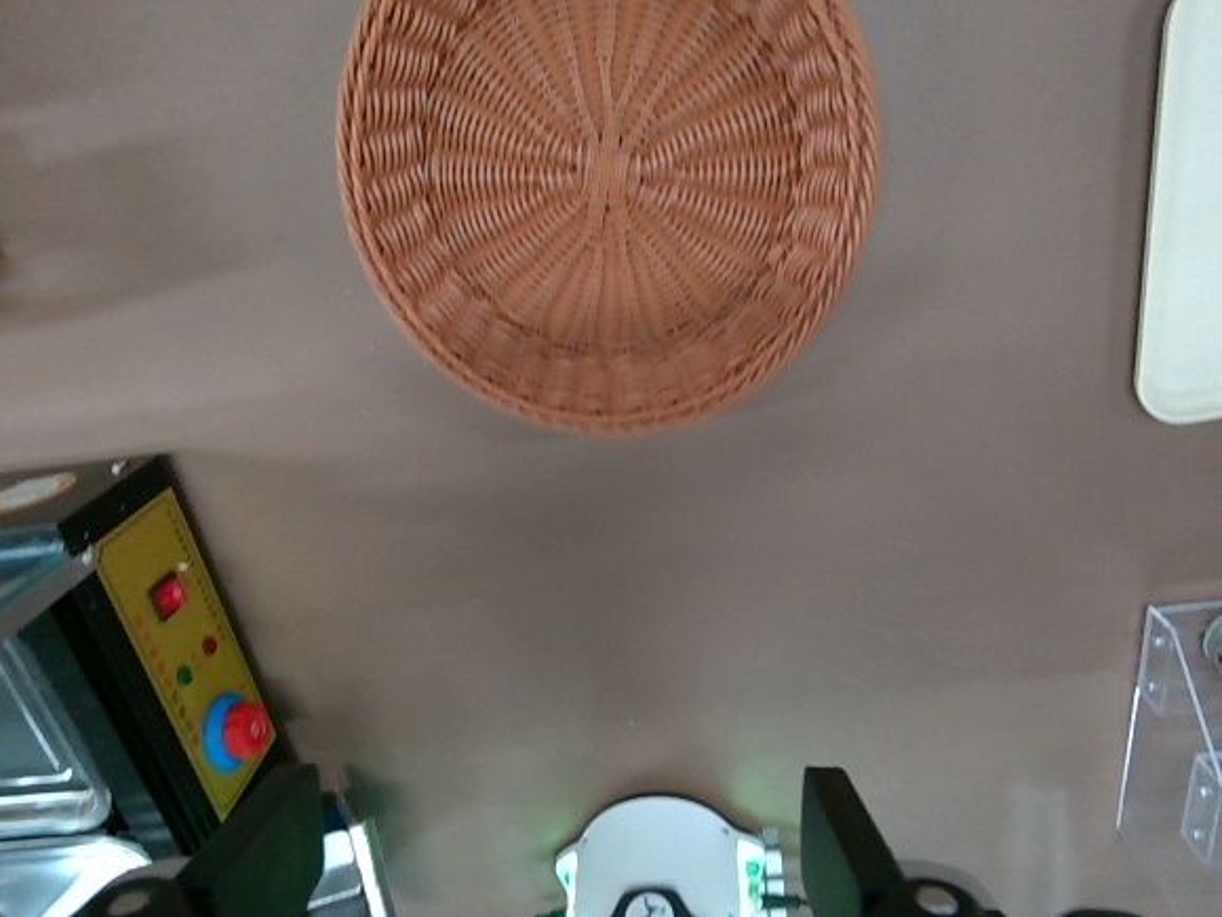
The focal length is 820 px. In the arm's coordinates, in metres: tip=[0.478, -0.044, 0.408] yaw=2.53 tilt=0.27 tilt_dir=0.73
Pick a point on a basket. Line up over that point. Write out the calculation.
Basket: pixel (607, 199)
Where the gripper would land: (643, 342)
Error right in the image: about -0.021 m
Error up in the image: about 0.087 m
Image right, in the arm's axes = (cos(yaw), sin(yaw)) = (cos(2.53), sin(2.53)) = (-0.819, 0.574)
Image up, in the arm's axes = (-sin(yaw), cos(yaw)) = (-0.574, -0.819)
Move = error right * image right + error up * image up = -0.021 * (-0.819, 0.574) + 0.087 * (-0.574, -0.819) = (-0.033, -0.083) m
New position = tip + move = (0.478, -0.044) + (-0.033, -0.083) = (0.445, -0.127) m
Distance to move = sqrt((-0.033)^2 + (-0.083)^2) = 0.089 m
Already lined up (within 0.02 m)? 0.089 >= 0.02, so no
